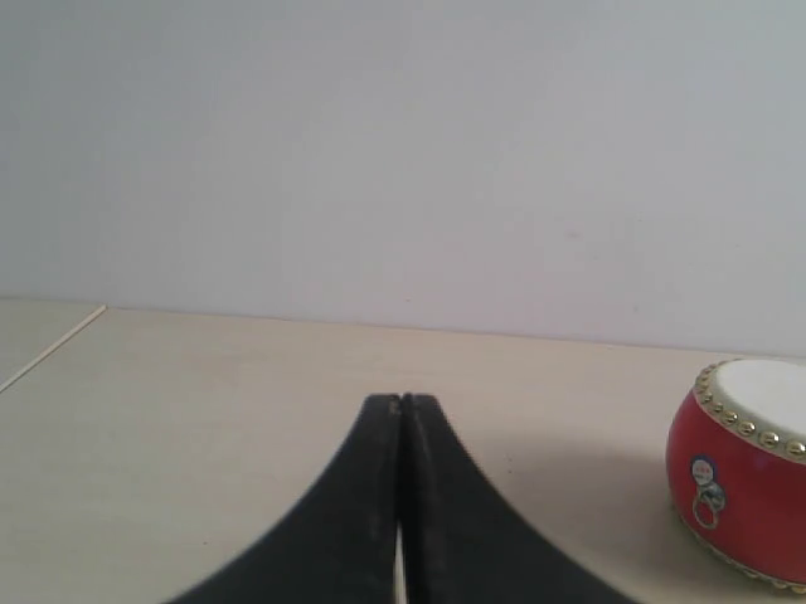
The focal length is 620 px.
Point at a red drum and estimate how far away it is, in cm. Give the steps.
Pixel: (744, 485)
Endpoints: (735, 360), (735, 566)
Span in pixels = 566 − 360 = 206 px
Physical span ≈ 12.1 cm
Depth = focal length × physical span / span in pixels = 620 × 12.1 / 206 = 36.4 cm
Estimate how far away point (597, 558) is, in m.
0.380
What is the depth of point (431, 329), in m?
0.646
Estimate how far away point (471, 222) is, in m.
0.589
